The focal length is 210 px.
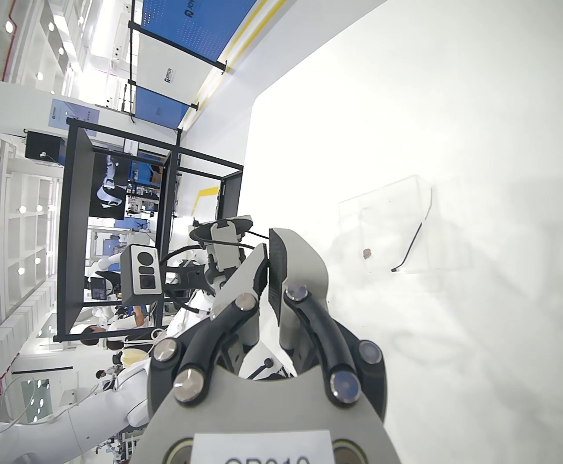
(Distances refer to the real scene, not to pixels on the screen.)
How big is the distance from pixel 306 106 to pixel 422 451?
52.6 cm

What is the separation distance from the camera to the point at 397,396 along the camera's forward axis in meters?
0.228

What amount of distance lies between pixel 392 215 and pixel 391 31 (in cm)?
26.3

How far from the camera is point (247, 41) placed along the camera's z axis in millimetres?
2210

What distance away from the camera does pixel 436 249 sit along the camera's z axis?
212 mm

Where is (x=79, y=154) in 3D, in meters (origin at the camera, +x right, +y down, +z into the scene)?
(-0.684, -0.270, 0.715)

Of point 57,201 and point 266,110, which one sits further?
point 57,201

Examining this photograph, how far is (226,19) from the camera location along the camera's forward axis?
6.691 feet

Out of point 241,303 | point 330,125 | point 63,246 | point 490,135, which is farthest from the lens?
point 63,246

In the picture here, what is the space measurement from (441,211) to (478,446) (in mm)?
216

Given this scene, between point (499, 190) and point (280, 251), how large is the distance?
21.1 centimetres

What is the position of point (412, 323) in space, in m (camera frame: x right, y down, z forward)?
(0.149, 0.100, 0.224)

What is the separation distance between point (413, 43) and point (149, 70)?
3.669 meters

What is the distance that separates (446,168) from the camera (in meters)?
0.209

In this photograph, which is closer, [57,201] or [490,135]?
[490,135]

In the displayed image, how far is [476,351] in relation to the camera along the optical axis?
176 millimetres

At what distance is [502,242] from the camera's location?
16.8cm

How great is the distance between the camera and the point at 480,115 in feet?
0.608

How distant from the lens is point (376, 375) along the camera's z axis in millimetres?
63

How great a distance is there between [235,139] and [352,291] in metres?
2.263

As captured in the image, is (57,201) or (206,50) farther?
(57,201)

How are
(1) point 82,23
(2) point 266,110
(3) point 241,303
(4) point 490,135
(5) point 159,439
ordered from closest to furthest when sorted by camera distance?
(5) point 159,439 < (3) point 241,303 < (4) point 490,135 < (2) point 266,110 < (1) point 82,23

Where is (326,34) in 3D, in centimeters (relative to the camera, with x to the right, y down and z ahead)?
(33.8, -127.6, 129.1)
